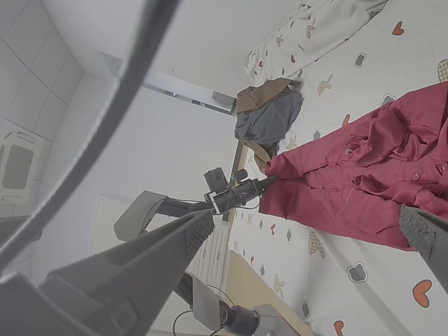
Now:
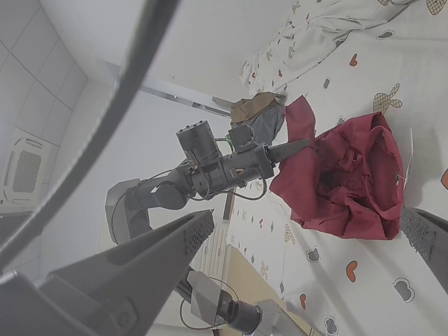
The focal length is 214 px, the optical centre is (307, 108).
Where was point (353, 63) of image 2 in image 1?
[398, 32]
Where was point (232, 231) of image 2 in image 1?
[235, 235]
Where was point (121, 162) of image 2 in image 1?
[117, 159]
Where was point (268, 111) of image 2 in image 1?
[281, 98]
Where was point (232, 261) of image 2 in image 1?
[231, 265]
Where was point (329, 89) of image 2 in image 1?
[364, 66]
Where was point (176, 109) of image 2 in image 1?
[175, 106]
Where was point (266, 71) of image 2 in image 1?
[276, 58]
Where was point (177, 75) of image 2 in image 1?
[177, 67]
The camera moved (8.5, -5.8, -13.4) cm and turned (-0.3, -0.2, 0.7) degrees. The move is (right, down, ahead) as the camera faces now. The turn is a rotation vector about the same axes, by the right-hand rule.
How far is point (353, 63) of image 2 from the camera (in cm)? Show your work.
Same point in image 1: (398, 32)
Lens distortion: too large to triangulate
Depth ≈ 60.8 cm
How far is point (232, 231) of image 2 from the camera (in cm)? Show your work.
Same point in image 1: (235, 235)
Lens distortion: too large to triangulate
Depth ≈ 127.3 cm
